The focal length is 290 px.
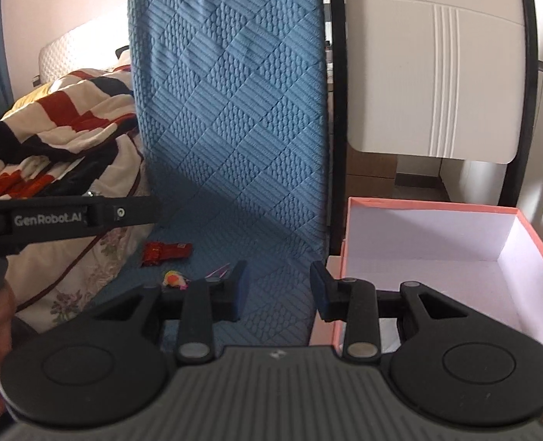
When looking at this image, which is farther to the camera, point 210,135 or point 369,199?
point 210,135

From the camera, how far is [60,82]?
699 mm

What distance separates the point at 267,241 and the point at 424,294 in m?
0.450

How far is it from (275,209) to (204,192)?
0.464 ft

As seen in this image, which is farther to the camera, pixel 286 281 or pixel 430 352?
pixel 286 281

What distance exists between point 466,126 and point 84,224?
0.462 meters

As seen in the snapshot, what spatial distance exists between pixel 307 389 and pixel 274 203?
0.455m

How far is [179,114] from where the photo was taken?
18.22 inches

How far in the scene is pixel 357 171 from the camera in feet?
2.968

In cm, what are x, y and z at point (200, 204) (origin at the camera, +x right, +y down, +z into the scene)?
(-14.0, -3.1, 55.2)

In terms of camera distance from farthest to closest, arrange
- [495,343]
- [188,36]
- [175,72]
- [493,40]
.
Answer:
[175,72] > [188,36] > [493,40] > [495,343]

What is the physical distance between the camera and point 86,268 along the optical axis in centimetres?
41.8

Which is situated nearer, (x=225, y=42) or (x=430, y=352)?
(x=430, y=352)

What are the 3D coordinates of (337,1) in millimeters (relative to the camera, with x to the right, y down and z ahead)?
(88, -293, 297)

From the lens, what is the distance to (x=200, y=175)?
1.702 feet

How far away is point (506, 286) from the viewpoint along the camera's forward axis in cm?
35.6

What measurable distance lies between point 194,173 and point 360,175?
23.22 inches

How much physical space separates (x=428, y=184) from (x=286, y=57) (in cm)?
116.1

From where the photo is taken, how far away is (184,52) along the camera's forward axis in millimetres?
400

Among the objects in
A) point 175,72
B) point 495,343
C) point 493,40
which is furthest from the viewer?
point 175,72

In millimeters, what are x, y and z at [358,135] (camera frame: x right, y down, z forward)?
(128, -123, 394)

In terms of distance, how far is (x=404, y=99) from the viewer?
1.148 ft

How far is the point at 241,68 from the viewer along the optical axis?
1.284 feet
